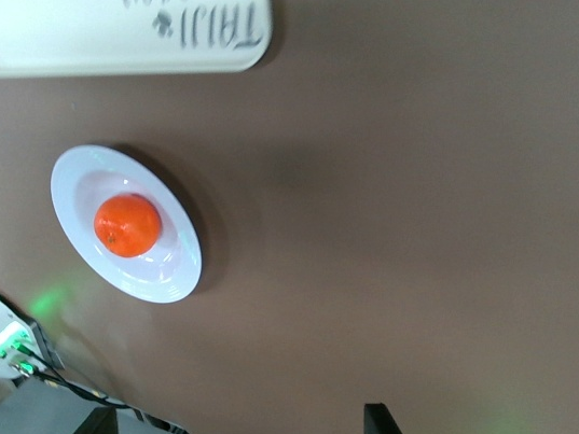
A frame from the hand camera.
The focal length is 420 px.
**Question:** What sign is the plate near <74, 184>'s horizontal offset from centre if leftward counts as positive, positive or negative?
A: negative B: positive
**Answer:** B

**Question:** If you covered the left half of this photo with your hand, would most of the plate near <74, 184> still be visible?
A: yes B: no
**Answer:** B

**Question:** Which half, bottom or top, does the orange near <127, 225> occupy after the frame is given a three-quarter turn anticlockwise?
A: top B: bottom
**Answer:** A

